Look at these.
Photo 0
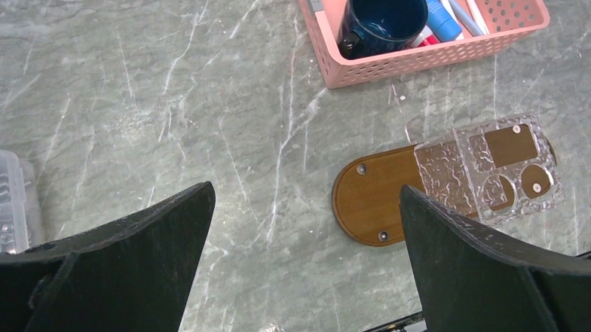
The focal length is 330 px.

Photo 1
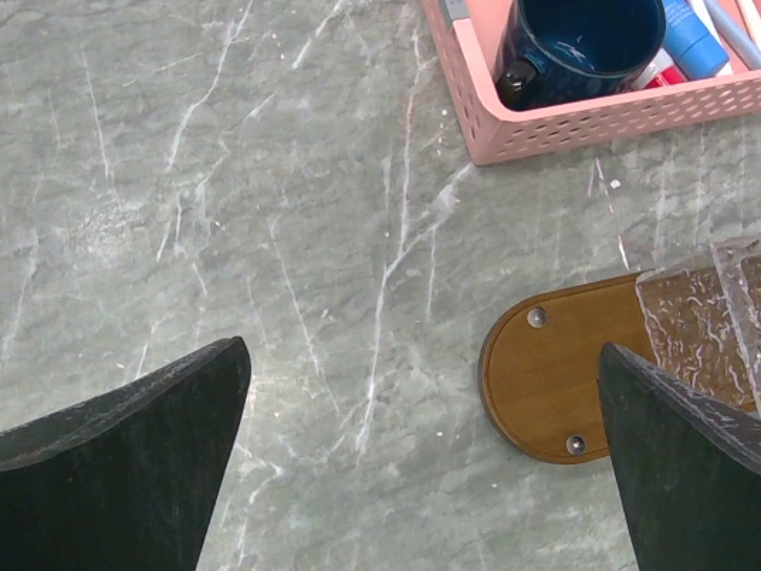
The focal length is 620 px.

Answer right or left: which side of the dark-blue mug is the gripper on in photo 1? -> Left.
